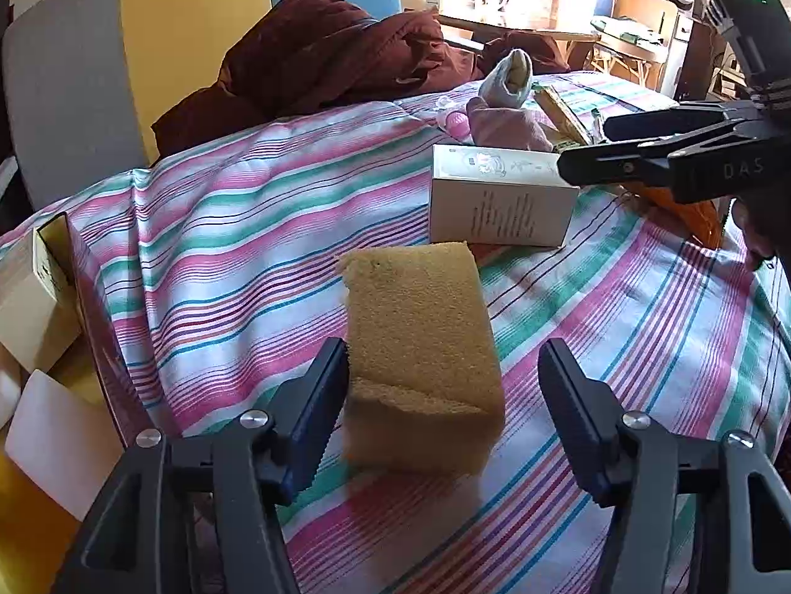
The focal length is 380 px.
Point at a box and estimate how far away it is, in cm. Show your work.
Position in the image: (494, 196)
Edge pixels: (431, 193), (575, 201)
Span in the image = √((575 − 431)² + (201 − 193)²) = 144 px
Real span ≈ 9.5 cm
Depth = focal length × real span ÷ span in the image = 380 × 9.5 ÷ 144 = 25.1 cm
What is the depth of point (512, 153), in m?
0.259
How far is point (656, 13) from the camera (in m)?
1.648
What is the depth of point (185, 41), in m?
0.633
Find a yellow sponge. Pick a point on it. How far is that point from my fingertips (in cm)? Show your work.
Where the fingertips would meet: at (443, 341), depth ≈ 13.1 cm
Yellow sponge: at (426, 392), depth ≈ 11.2 cm
Ahead = object depth − fingertip depth = 11.2 − 13.1 = -1.9 cm
Right of the fingertips ≈ -0.5 cm
Down from the fingertips ≈ 1.2 cm
Total distance = √(ahead² + right² + down²) = √((-1.9)² + (-0.5)² + 1.2²) = 2.3 cm
